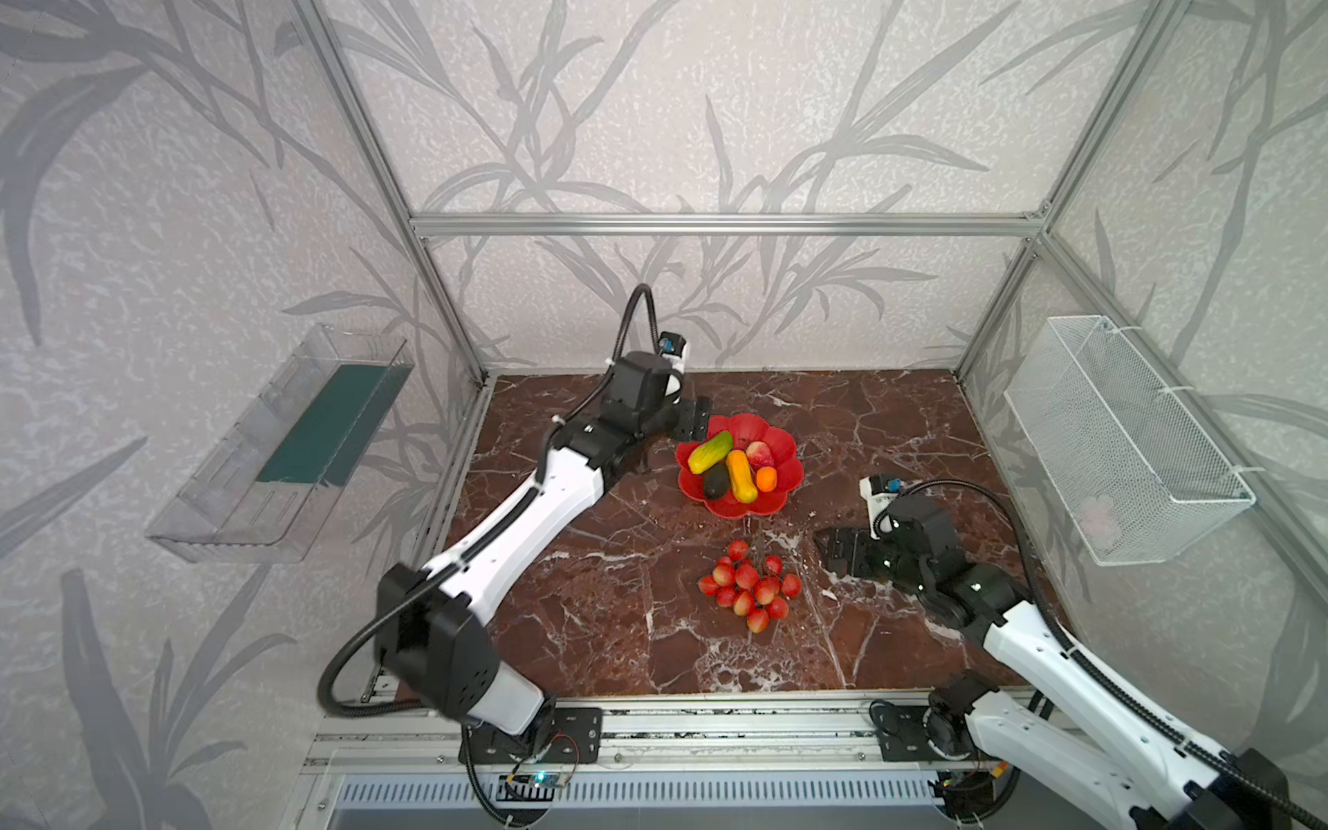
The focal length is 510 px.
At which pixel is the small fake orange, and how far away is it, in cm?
(766, 478), 99.8 cm
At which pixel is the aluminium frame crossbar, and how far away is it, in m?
(949, 223), 0.987 m
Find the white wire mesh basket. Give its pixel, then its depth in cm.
(1130, 496), 78.2 cm
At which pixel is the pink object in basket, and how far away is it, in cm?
(1099, 524), 74.6 cm
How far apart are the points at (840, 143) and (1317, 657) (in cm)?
91.9
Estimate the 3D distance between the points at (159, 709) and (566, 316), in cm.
86.6
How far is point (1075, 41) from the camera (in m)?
0.767
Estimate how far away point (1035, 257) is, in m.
1.001
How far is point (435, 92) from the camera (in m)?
0.804
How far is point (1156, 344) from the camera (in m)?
0.761
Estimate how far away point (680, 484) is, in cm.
98.1
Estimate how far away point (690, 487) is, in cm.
100.8
